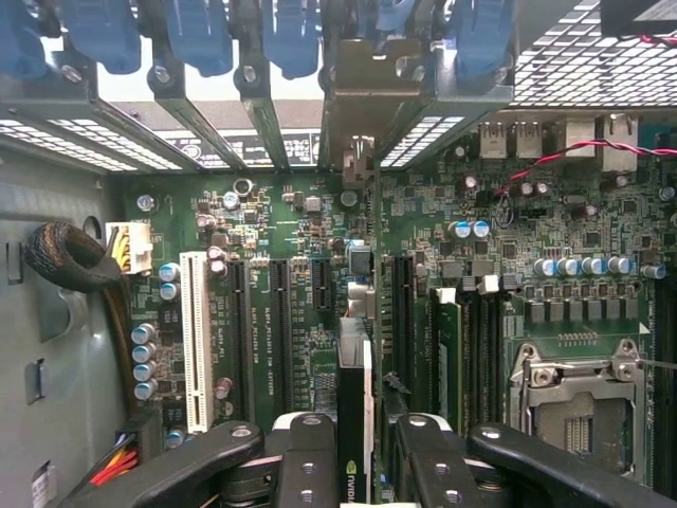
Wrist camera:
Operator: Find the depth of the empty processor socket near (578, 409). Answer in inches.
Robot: 8.7
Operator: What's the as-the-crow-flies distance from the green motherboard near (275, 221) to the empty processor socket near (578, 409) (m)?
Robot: 0.188
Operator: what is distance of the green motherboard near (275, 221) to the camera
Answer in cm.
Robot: 20.9
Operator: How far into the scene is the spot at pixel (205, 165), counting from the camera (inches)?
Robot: 7.5
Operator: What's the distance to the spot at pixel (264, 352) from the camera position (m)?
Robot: 0.210
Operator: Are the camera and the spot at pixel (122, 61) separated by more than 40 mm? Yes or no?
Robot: Yes.
